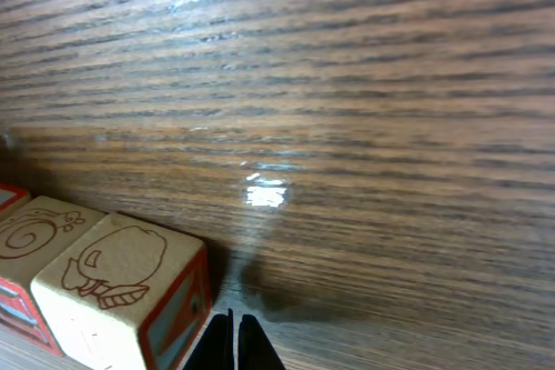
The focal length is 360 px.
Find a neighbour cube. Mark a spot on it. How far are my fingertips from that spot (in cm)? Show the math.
Where the fingertips would meet: at (234, 331), depth ≈ 9.5 cm
Neighbour cube: at (121, 290), depth ≈ 7.8 cm
Forward = object depth - fingertip depth = 7.8 - 9.5 = -1.7 cm
Right of the fingertips ≈ -2.4 cm
Down from the fingertips ≈ -1.5 cm
Straight-line distance = √(forward² + right² + down²) = √((-1.7)² + (-2.4)² + (-1.5)²) = 3.3 cm
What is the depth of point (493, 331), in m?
0.071
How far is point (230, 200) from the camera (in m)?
0.081
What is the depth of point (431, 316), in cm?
7.5
